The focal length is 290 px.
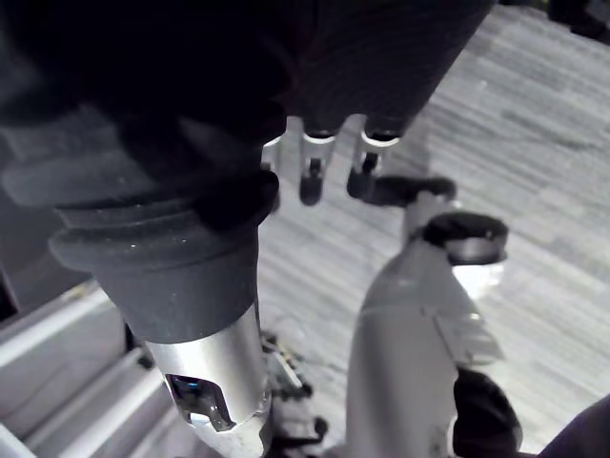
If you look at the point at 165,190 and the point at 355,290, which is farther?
the point at 355,290

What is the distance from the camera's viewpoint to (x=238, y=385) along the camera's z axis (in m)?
0.073

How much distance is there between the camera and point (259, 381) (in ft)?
0.257

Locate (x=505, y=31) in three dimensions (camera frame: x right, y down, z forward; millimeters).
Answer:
(325, -325, 438)

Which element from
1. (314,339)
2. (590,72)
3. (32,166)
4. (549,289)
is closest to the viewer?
(32,166)

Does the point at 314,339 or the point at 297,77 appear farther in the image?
the point at 314,339

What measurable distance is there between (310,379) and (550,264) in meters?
0.854

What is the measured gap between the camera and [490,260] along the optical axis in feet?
1.088

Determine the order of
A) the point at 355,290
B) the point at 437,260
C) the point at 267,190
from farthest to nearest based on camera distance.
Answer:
1. the point at 355,290
2. the point at 437,260
3. the point at 267,190

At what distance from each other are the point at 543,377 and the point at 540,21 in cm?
77.8

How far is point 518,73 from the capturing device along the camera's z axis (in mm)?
456

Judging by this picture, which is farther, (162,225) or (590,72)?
(590,72)

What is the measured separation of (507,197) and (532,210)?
5.3 cm

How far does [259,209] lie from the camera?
6.3 centimetres

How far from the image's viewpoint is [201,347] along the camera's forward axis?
6.6 cm

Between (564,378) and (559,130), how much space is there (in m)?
0.608

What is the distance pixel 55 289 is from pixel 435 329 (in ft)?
1.507

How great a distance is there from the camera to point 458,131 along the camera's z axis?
524 mm

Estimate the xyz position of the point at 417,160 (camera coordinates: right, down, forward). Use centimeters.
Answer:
(24.1, -15.9, 57.0)

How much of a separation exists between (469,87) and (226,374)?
0.601 metres

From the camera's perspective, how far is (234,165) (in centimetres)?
6.0

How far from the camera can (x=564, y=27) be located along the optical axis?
1.339 ft

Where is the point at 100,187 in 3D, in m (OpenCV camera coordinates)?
(-0.031, -0.008, 0.045)
